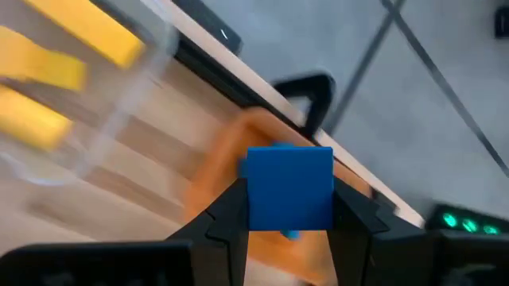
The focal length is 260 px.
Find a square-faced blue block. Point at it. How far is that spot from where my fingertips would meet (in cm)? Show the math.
Where the fingertips would meet: at (283, 187), depth ≈ 10.9 cm
Square-faced blue block: at (290, 179), depth ≈ 9.3 cm
Forward = object depth − fingertip depth = 9.3 − 10.9 = -1.6 cm
Right of the fingertips ≈ 0.1 cm
Down from the fingertips ≈ -0.6 cm
Straight-line distance = √(forward² + right² + down²) = √((-1.6)² + 0.1² + (-0.6)²) = 1.7 cm
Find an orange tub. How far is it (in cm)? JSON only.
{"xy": [257, 129], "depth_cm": 29.6}
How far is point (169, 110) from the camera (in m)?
0.261
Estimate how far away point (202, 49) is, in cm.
25.9
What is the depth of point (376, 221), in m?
0.067
